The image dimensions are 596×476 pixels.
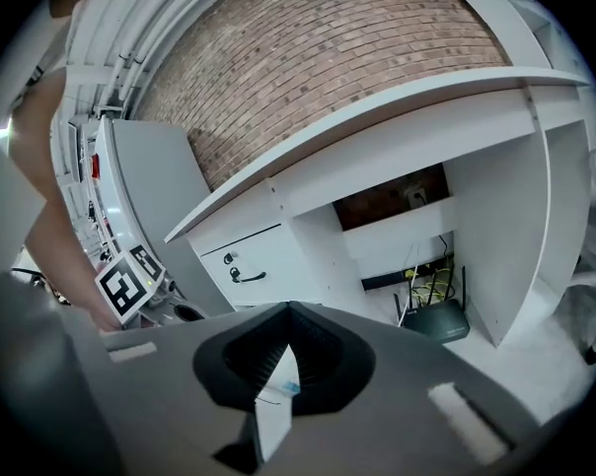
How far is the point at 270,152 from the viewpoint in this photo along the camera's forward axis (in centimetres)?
14.5

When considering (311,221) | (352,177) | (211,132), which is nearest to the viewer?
(352,177)

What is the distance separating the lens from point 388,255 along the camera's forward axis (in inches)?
28.08

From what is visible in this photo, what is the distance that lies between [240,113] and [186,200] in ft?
1.969

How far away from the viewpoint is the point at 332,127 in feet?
0.389

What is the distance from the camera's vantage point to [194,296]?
625 millimetres

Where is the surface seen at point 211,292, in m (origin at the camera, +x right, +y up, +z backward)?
(-0.465, -0.301, -0.719)

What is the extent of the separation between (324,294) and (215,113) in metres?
1.163

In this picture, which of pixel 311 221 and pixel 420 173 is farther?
pixel 420 173

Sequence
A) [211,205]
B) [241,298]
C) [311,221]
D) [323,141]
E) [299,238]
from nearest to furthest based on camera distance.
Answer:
[323,141]
[211,205]
[299,238]
[311,221]
[241,298]

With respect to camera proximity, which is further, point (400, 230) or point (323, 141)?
point (400, 230)

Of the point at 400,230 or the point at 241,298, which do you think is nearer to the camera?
the point at 241,298

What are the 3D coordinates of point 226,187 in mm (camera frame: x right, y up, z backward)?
(-97, 68, -182)

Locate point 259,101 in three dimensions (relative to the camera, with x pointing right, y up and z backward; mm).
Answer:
(-209, 753, -617)

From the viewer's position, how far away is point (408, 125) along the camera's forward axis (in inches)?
5.49

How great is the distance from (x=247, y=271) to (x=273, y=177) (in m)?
0.225

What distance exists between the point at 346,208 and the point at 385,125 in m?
0.599

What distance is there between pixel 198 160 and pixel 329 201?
1.141 metres

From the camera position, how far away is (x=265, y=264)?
0.309 m

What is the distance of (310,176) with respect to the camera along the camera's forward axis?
0.706 feet

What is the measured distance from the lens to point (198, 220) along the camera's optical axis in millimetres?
286

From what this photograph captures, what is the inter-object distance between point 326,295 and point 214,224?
0.293 m

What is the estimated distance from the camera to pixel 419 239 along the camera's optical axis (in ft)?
1.829
